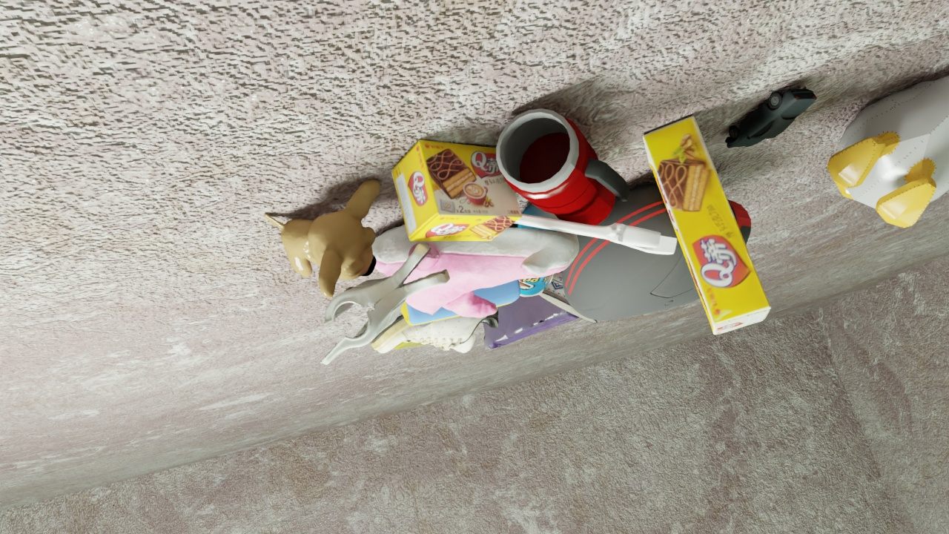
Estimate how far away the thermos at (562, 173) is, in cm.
70.9
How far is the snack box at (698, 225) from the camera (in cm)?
77.8
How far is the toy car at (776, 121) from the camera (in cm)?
78.7
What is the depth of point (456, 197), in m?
0.66
